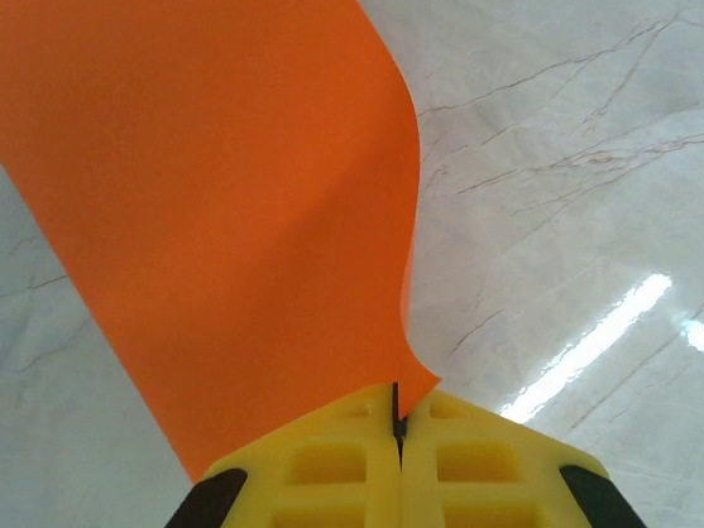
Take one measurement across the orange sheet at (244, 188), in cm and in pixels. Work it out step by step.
Real size ≈ 10.1 cm
Edges: (29, 204), (417, 176)
Size in the image = √((417 − 29)² + (204 − 176)²) = 389 px
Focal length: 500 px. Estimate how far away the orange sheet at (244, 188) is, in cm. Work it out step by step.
Depth = focal length × real size / size in the image = 500 × 10.1 / 389 = 13.0 cm
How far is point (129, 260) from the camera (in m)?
0.13
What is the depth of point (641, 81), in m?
0.14
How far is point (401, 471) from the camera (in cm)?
6.1
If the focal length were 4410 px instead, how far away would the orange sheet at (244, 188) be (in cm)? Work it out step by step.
Depth = focal length × real size / size in the image = 4410 × 10.1 / 389 = 114.5 cm
